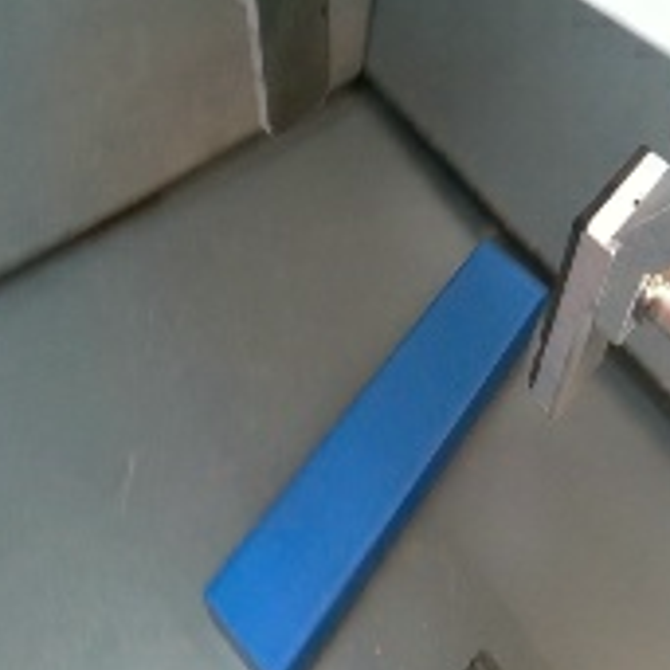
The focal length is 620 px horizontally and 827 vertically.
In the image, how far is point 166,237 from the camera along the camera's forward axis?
0.279 metres

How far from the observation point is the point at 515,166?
270mm

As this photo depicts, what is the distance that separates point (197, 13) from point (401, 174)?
0.109m

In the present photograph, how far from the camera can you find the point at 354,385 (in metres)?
0.242

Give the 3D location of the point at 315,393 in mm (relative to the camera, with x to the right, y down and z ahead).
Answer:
(-7, 17, 241)

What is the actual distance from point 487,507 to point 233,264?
0.132m

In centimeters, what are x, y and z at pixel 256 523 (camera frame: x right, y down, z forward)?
(-2.4, 4.4, 19.4)

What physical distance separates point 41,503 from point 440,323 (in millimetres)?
150

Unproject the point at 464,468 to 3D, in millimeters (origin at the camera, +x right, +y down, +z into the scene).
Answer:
(48, 37, 226)

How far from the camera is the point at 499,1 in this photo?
0.282 metres

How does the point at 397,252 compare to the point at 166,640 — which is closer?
the point at 166,640

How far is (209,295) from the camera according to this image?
263 millimetres

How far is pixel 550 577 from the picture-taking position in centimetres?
20.6

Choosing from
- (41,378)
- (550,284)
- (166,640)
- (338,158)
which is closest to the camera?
(166,640)

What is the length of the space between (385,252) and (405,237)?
0.47 inches

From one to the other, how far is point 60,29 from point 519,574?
24.2 cm

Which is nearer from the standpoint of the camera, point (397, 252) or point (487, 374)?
point (487, 374)

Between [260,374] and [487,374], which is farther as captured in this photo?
[260,374]

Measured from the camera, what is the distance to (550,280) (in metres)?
0.265

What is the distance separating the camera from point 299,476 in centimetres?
20.1

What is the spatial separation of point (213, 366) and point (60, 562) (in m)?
0.075

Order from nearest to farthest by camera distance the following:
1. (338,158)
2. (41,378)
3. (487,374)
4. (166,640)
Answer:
1. (166,640)
2. (487,374)
3. (41,378)
4. (338,158)

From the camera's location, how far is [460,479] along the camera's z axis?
0.732 ft
